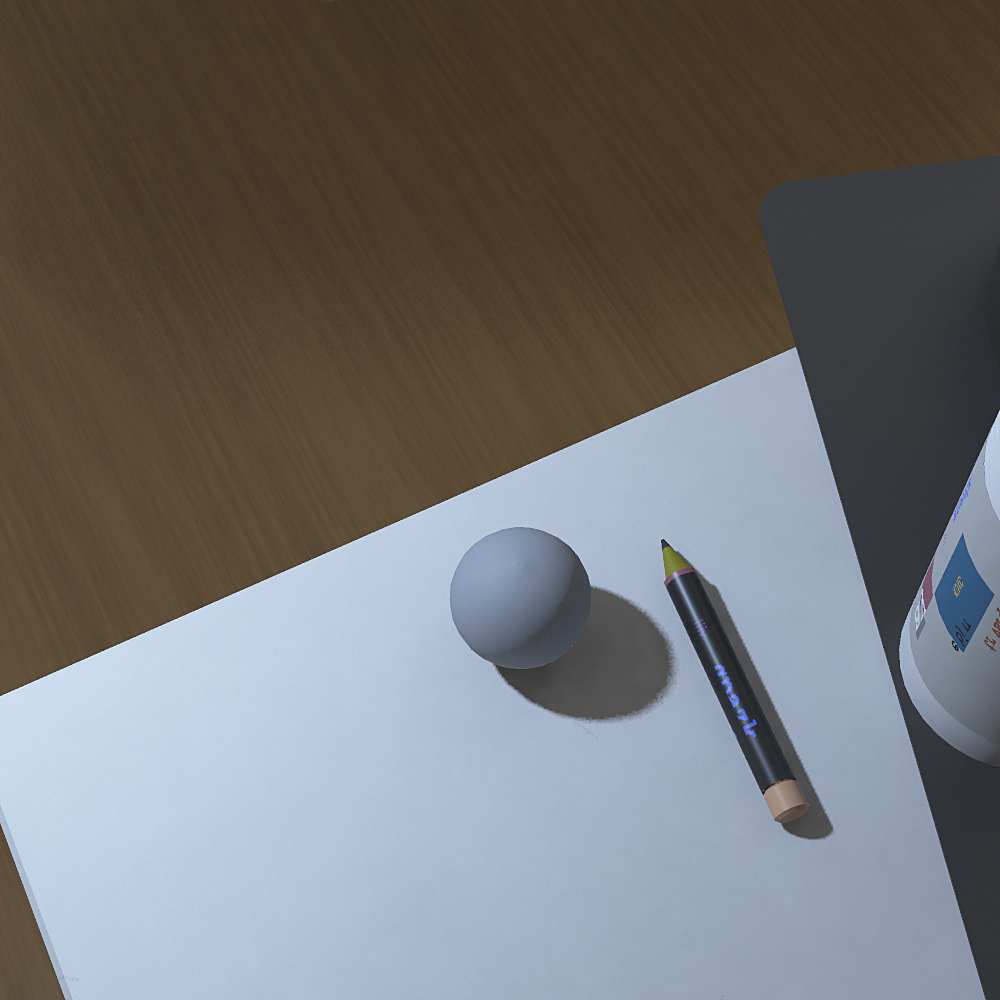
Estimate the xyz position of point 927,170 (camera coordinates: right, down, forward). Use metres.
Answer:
(0.145, -0.112, 0.574)

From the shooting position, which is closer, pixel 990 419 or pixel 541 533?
pixel 541 533

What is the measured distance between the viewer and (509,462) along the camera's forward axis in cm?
139.4

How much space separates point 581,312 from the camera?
1469 millimetres

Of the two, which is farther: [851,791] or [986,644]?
[851,791]

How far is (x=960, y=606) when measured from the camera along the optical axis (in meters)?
0.42

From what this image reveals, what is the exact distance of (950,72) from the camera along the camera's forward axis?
160.4cm

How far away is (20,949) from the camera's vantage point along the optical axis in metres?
1.20

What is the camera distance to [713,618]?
18.97 inches

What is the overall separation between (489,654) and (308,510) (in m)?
0.92

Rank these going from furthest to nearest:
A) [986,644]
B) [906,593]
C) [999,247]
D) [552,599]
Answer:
[999,247] → [906,593] → [552,599] → [986,644]

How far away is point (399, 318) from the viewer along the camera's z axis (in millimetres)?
1468

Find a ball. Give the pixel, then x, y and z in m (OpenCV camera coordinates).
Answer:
(520, 598), at (0.006, 0.026, 0.454)

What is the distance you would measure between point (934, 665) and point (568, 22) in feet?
4.25

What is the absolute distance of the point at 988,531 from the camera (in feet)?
1.30

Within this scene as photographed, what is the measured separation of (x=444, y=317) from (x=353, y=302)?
0.08 metres

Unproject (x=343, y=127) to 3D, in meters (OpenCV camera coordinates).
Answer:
(-0.146, -0.348, 1.578)

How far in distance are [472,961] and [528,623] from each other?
3.54 inches
